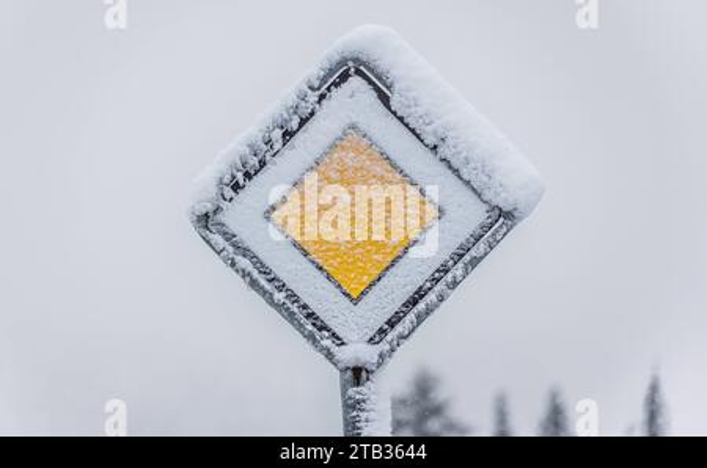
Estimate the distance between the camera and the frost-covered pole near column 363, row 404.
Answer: ~9.9 feet.
